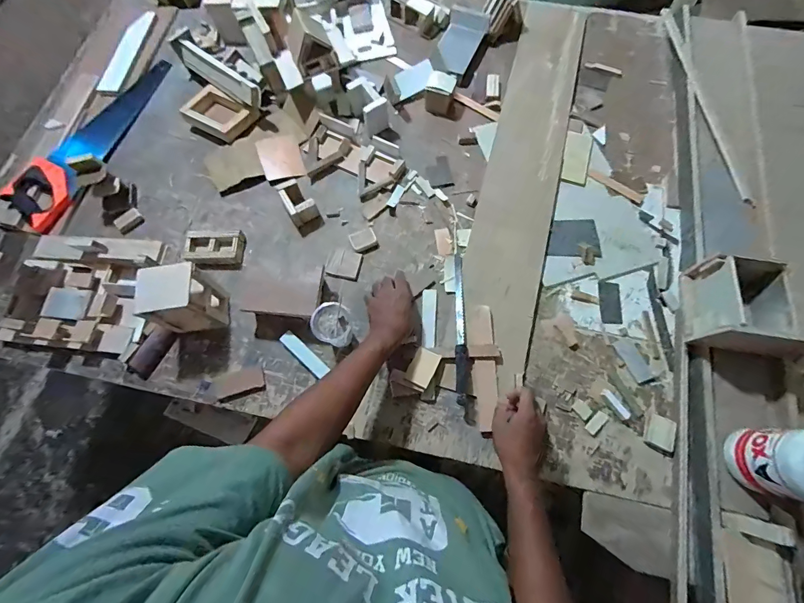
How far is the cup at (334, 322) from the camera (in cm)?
68.8
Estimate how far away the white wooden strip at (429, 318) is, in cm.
73.1
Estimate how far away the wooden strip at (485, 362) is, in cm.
68.6
